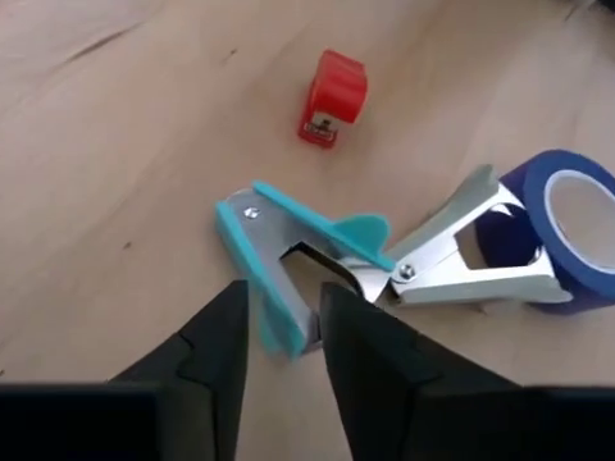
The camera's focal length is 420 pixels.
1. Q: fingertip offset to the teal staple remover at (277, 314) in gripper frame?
left by 0.3 cm; down by 0.6 cm; forward by 0.2 cm
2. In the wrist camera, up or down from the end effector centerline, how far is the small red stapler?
up by 4.9 cm
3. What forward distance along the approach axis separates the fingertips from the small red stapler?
6.2 cm
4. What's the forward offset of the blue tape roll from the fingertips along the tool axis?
4.4 cm
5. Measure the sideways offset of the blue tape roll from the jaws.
right by 11.1 cm
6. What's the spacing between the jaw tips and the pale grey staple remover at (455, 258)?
6.5 cm
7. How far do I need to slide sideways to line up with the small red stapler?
right by 1.9 cm
